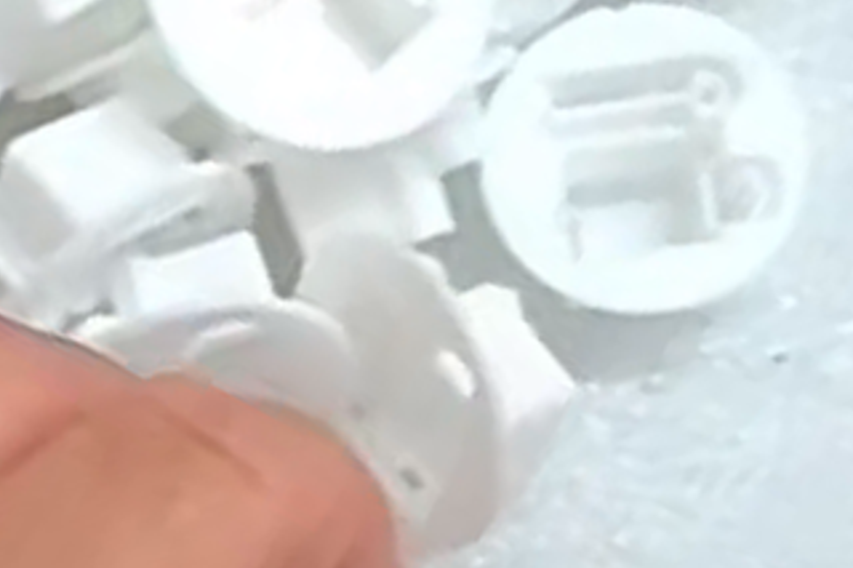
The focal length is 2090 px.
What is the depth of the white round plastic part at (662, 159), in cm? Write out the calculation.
Opposite edges: (476, 159), (808, 159)
True size ~ 3.5 cm
Size in pixels = 808 - 476 = 332 px
Distance from the camera = focal length * true size / size in pixels = 2090 * 3.5 / 332 = 22.0 cm
